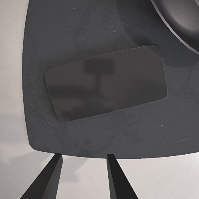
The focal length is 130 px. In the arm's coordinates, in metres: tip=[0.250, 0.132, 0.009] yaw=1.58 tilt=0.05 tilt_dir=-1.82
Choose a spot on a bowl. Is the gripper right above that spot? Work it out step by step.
Bowl: pixel (196, 24)
Going straight down, the gripper lands at: (87, 141)
Gap right in the picture ~ 0.155 m
Gap up in the picture ~ 0.170 m
Picture right, in the arm's axes = (cos(yaw), sin(yaw)) = (cos(1.58), sin(1.58)) = (-0.009, 1.000)
Picture up, in the arm's axes = (-sin(yaw), cos(yaw)) = (-1.000, -0.009)
Move = gap right * picture right + gap up * picture up = 0.155 * (-0.009, 1.000) + 0.170 * (-1.000, -0.009) = (-0.171, 0.153) m
New position = tip + move = (0.250, 0.132) + (-0.171, 0.153) = (0.079, 0.285) m
Distance to move = sqrt((-0.171)**2 + 0.153**2) = 0.229 m
Lined up (within 0.02 m)? 0.229 >= 0.02, so no
